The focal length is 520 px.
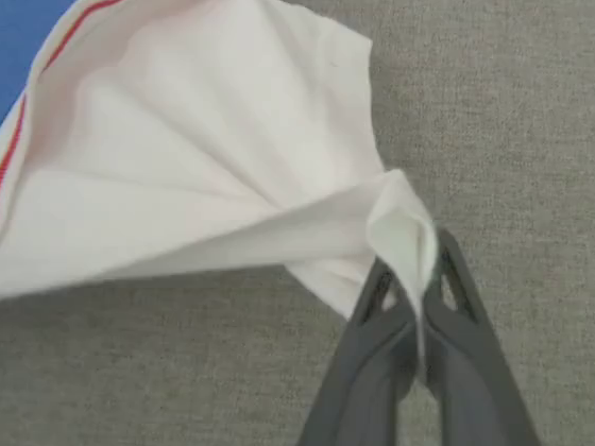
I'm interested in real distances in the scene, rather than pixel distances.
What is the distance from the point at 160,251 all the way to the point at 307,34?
0.088m

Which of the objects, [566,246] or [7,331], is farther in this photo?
[7,331]

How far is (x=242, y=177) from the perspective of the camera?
0.159m

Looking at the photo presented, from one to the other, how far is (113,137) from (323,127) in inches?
2.64

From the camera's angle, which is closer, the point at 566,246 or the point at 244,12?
the point at 566,246

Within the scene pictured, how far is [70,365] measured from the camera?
0.578 ft

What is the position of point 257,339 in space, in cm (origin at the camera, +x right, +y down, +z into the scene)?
(-1.1, 3.5, 16.5)

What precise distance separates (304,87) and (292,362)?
3.29 inches

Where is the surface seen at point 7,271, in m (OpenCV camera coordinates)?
(-0.079, 0.013, 0.168)

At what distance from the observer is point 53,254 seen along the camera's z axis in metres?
0.166

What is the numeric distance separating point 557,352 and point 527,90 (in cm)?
9.7

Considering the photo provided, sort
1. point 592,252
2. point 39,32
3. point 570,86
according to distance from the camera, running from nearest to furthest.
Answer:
point 592,252 < point 570,86 < point 39,32

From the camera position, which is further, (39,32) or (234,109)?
(39,32)

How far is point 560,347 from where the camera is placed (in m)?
0.140

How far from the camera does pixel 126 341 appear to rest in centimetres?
17.5

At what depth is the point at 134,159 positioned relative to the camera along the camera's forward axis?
0.567ft

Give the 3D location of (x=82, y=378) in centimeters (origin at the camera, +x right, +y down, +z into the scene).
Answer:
(-6.2, 4.6, 17.4)

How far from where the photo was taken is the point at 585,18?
192 millimetres

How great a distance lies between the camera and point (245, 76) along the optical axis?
175mm

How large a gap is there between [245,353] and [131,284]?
0.148ft

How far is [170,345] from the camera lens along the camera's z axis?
0.561 ft

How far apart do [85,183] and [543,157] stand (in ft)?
0.476

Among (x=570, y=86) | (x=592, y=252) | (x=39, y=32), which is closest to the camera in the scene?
(x=592, y=252)
